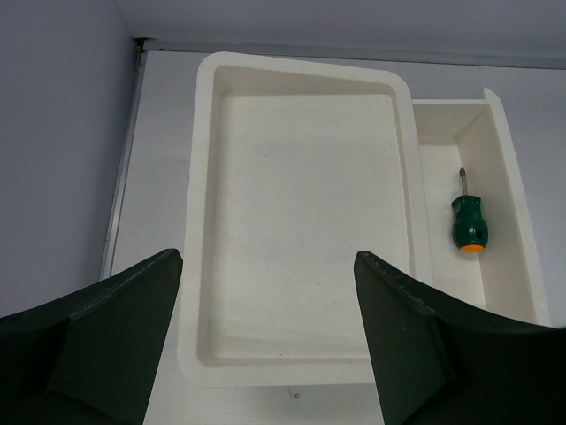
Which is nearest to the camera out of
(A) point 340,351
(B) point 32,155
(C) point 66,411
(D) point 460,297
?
(C) point 66,411

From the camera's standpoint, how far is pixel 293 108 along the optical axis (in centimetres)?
32.8

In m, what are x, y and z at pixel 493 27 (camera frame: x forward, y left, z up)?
(0.579, -0.364, 0.322)

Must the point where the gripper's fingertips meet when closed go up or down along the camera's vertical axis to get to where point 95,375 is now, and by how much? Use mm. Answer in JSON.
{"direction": "down", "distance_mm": 21}

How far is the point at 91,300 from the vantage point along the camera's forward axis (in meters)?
0.089

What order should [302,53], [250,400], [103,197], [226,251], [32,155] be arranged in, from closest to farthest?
[226,251] → [32,155] → [250,400] → [103,197] → [302,53]

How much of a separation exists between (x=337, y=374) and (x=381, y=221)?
13.0 centimetres

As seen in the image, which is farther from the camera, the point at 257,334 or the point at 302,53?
the point at 302,53

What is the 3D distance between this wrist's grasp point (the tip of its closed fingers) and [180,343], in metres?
0.130

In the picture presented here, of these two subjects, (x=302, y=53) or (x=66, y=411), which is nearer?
(x=66, y=411)

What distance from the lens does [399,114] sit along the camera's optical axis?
319 millimetres

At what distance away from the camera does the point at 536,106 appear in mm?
604

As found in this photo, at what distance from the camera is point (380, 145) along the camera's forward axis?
31.7 cm

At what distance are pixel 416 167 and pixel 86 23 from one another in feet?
1.633

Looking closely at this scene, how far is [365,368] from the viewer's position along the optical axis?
9.75 inches

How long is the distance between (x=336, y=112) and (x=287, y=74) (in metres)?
0.057

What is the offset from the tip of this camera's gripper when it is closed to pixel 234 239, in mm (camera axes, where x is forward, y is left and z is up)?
(144, 32, -1)

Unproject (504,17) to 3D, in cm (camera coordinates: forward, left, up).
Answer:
(55.9, -36.8, 32.8)

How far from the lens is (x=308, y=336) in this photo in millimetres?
270

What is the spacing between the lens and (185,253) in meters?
0.257

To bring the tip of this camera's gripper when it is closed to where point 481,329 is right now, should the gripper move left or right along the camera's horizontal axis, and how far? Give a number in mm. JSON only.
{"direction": "right", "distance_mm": 42}

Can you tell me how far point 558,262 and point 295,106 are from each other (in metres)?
0.498

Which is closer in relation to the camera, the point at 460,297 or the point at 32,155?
the point at 460,297

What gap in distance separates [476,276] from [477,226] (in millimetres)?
56

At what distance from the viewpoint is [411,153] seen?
309 millimetres

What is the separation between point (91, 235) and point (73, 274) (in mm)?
66

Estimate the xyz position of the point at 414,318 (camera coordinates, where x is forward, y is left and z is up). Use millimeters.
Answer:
(84, -33, -25)
